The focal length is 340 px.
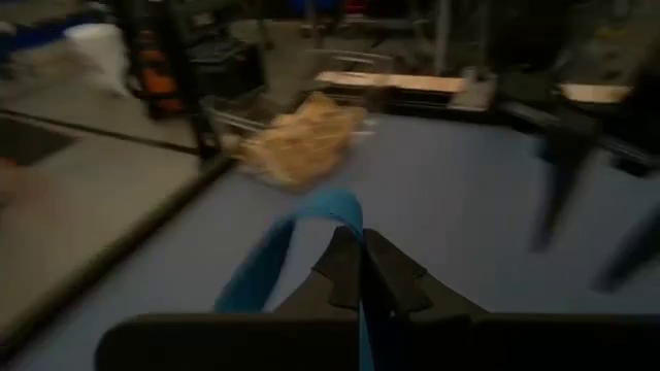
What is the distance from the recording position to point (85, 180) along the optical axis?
2159mm

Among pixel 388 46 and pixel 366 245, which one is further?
pixel 388 46

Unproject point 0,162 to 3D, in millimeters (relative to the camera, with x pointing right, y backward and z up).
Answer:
(-2501, -2493, 197)

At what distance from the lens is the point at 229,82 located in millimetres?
2137

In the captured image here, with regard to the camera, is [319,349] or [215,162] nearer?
[319,349]

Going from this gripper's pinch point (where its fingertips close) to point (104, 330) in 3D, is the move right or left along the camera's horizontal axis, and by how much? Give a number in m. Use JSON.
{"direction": "left", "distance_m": 0.226}

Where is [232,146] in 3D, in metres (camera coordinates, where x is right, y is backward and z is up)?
(-0.142, -0.474, 0.059)

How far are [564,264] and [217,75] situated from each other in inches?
85.20

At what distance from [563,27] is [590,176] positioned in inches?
7.22

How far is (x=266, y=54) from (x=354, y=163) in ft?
11.70

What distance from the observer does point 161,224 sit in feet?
1.38

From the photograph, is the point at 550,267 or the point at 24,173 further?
the point at 24,173

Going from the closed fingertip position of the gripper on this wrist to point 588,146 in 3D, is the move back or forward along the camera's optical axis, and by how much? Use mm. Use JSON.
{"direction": "forward", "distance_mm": 81}

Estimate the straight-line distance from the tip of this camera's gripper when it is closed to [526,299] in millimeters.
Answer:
253

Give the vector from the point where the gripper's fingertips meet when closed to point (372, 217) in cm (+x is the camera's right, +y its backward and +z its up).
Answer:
(3.7, -28.2, -1.5)

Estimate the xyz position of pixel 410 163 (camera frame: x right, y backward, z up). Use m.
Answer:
(0.110, -0.468, 0.035)

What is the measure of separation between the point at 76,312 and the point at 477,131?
558 mm

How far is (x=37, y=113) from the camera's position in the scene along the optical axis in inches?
125.04

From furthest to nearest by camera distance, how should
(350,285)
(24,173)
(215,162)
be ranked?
(24,173)
(215,162)
(350,285)

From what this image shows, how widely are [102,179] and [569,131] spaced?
2.54m

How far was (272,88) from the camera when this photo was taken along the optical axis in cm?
288.4

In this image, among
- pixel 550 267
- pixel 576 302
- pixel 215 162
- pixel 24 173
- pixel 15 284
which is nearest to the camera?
pixel 576 302

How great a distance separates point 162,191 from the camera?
1961mm

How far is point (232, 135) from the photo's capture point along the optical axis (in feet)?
1.53

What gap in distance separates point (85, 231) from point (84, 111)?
193.6 cm

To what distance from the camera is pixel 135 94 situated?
274.6 cm

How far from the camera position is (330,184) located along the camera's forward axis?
0.45 m
